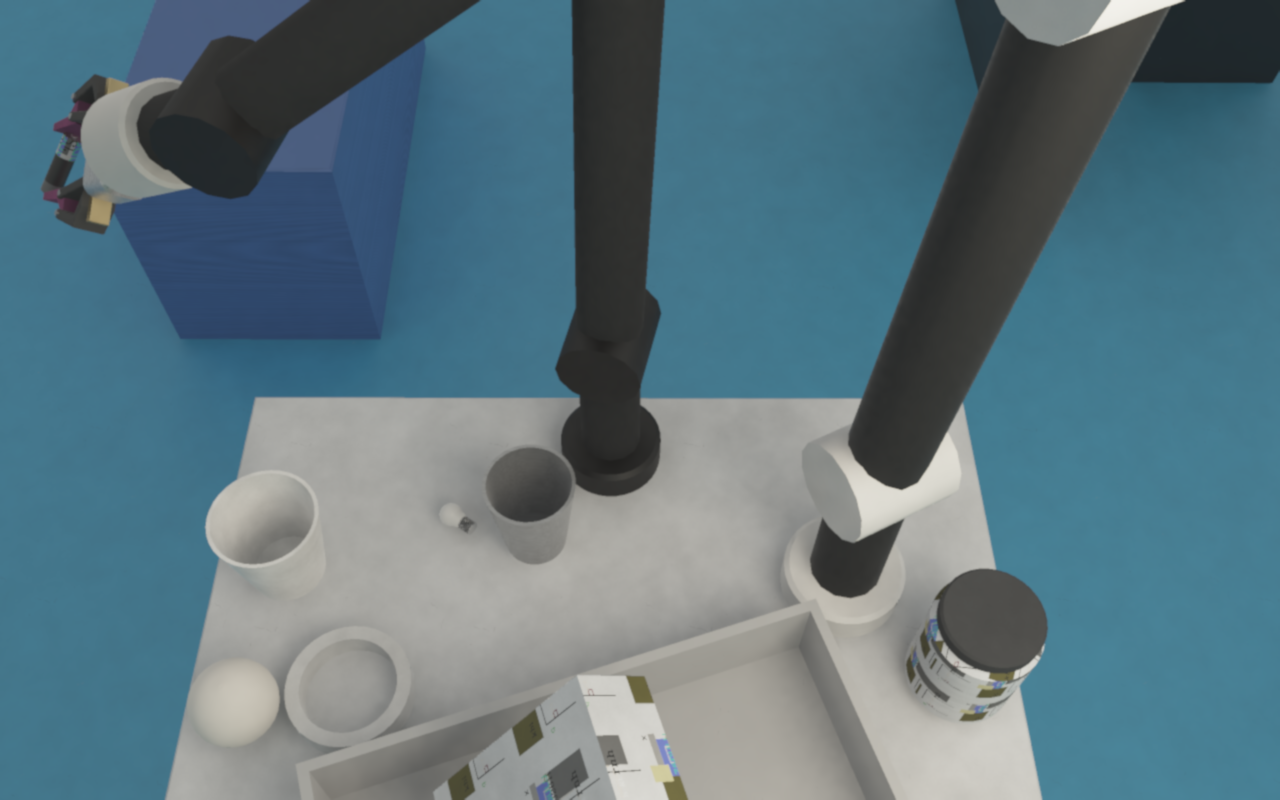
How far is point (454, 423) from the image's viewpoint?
105.8 centimetres

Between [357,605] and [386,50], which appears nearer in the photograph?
[386,50]

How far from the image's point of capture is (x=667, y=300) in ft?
7.240

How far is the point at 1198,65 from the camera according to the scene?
8.323 ft

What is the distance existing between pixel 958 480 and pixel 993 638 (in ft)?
0.394

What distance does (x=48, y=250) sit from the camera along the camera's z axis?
2.261 metres

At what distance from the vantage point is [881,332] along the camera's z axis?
85.36 inches

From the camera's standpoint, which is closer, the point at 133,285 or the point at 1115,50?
the point at 1115,50

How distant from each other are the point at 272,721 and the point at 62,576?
1.193 metres

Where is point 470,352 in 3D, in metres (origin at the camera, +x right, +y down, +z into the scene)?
(-0.316, -0.089, 2.131)

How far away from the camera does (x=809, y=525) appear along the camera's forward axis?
963mm

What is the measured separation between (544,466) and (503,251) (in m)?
1.379

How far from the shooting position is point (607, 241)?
764mm

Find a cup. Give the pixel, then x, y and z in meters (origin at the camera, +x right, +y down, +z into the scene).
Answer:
[530, 498], at (-0.095, 0.085, 0.988)

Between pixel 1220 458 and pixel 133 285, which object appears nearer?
pixel 1220 458

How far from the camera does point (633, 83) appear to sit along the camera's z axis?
0.656 metres

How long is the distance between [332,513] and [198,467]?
1099 mm

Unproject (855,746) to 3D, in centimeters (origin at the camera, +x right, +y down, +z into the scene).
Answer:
(16.2, 26.0, 85.6)
